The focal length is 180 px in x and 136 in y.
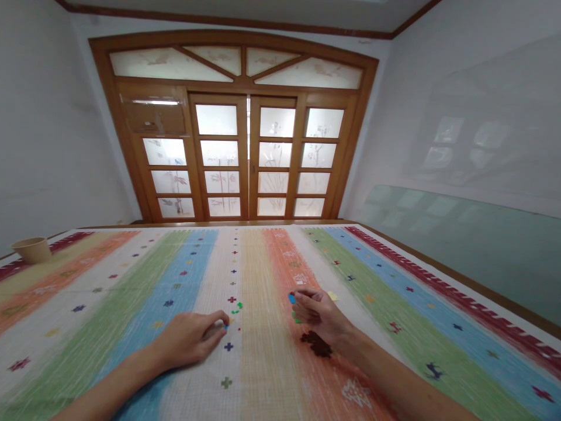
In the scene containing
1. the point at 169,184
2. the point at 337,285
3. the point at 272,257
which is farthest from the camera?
the point at 169,184

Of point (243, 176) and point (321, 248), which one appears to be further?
point (243, 176)

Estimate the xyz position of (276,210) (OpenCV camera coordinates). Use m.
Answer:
(-0.063, 0.004, 2.612)

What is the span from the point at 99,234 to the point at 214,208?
1694 mm

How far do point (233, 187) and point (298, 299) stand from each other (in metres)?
2.177

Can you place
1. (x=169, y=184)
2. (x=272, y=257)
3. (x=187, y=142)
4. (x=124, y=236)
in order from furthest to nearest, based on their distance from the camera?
(x=169, y=184) > (x=187, y=142) > (x=124, y=236) > (x=272, y=257)

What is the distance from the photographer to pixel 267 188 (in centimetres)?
239.8

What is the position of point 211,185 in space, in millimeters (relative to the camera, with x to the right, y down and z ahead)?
(-881, -420, 2243)

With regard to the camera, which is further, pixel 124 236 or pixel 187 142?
pixel 187 142

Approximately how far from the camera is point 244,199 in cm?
246.1

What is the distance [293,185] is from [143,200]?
6.354ft

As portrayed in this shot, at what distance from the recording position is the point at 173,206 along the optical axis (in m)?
2.316

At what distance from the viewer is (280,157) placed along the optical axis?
7.327ft

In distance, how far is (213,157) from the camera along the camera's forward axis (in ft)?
6.644

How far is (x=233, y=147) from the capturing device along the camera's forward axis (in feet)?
6.701

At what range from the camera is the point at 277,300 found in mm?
454

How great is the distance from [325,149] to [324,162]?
0.204 m

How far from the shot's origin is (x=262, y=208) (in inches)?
99.59

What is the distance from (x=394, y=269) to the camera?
64.3 centimetres

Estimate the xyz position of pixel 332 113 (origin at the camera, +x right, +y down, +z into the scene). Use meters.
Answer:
(0.555, -1.400, 2.050)

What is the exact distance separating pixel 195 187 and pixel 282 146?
4.065 feet

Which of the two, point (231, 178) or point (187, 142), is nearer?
point (187, 142)

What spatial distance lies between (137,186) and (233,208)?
120.5 cm
